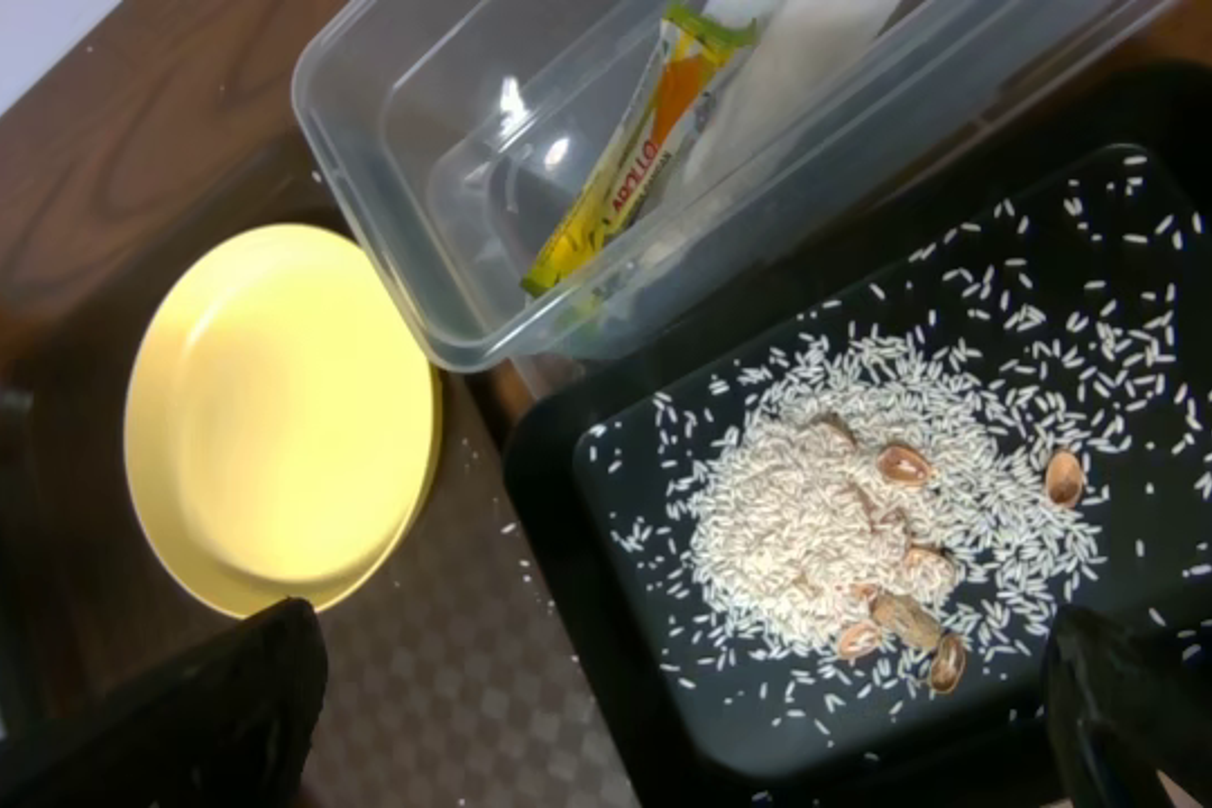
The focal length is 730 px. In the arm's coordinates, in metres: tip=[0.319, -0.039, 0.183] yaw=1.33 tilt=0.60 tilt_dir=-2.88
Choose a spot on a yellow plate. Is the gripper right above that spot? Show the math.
Yellow plate: at (283, 393)
Spot straight below the gripper: (831, 542)
Error right in the image ≈ -0.264 m
Error up in the image ≈ 0.061 m
Image right, in the arm's axes = (cos(yaw), sin(yaw)) = (cos(1.33), sin(1.33)) = (0.238, 0.971)
Image up, in the arm's axes = (-sin(yaw), cos(yaw)) = (-0.971, 0.238)
Move = error right × image right + error up × image up = -0.264 × (0.238, 0.971) + 0.061 × (-0.971, 0.238) = (-0.122, -0.242) m
New position = tip + move = (0.319, -0.039) + (-0.122, -0.242) = (0.197, -0.281) m
Distance to move = √((-0.122)² + (-0.242)²) = 0.271 m
Lined up (within 0.02 m)? 0.271 ≥ 0.02, so no
